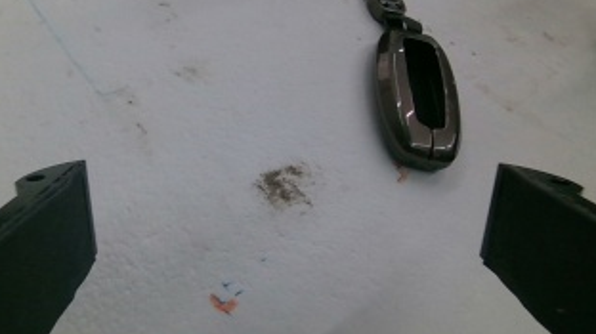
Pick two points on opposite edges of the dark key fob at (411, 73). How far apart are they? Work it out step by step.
Physical span ≈ 3.8 cm
Opposite edges: (376, 78), (450, 68)
Span in the image = √((450 - 376)² + (78 - 68)²) = 75 px
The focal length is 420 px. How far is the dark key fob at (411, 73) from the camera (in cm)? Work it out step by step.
Distance = focal length · physical span / span in the image = 420 · 3.8 / 75 = 21.3 cm
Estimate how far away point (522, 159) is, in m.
0.204
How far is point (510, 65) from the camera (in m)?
0.252
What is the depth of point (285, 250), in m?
0.154
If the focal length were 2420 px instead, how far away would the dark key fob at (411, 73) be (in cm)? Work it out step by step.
Distance = focal length · physical span / span in the image = 2420 · 3.8 / 75 = 122.6 cm
